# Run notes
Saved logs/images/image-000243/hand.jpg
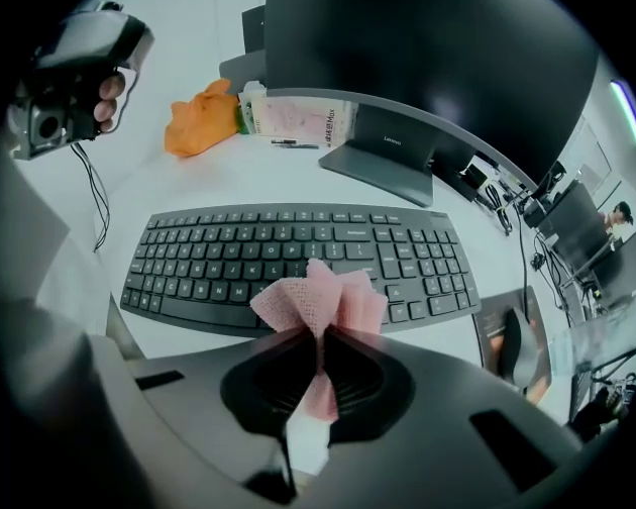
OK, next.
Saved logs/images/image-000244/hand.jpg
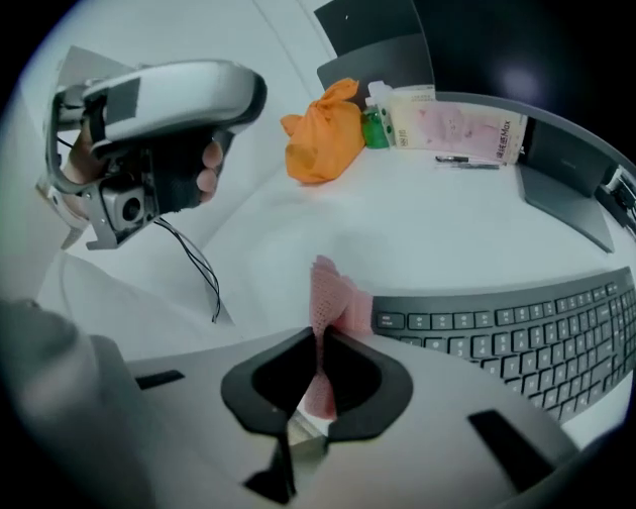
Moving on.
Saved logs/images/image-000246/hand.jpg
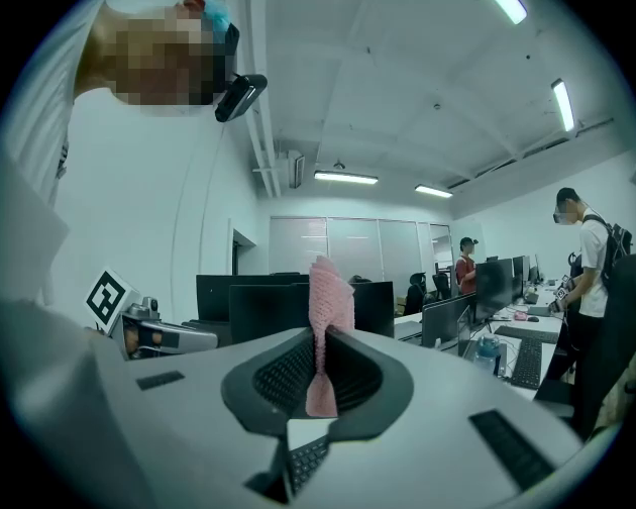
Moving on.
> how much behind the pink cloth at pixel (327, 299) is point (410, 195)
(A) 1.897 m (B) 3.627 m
B
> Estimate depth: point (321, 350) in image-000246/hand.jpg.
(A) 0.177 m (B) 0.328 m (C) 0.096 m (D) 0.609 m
C
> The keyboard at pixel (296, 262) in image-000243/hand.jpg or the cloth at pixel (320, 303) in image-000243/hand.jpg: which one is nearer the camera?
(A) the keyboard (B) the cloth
B
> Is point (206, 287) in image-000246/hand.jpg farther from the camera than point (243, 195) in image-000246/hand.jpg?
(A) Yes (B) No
B
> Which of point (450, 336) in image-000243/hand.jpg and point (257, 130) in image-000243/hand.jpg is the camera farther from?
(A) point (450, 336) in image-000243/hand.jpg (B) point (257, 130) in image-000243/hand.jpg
B
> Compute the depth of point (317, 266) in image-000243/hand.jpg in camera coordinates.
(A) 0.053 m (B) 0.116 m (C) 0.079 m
B
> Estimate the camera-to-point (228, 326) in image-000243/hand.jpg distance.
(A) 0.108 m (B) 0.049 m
A
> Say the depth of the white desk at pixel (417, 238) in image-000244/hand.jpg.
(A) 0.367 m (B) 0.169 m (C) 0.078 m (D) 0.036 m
B
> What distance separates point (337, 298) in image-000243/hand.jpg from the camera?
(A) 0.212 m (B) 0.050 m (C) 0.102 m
C
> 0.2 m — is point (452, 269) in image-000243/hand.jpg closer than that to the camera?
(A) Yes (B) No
A
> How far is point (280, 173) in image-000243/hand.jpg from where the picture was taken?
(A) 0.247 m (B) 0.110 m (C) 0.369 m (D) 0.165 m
A
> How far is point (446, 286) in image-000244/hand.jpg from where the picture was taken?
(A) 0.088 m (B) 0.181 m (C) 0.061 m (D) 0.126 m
D
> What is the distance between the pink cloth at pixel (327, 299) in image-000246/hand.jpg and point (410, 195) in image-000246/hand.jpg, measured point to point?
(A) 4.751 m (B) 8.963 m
A
